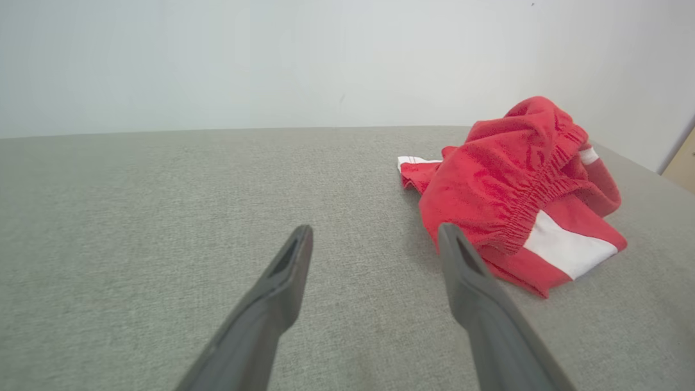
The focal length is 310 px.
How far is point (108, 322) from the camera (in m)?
0.172
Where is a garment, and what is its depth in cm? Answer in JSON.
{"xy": [521, 192], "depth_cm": 20.6}
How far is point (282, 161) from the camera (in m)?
0.335
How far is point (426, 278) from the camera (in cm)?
23.1
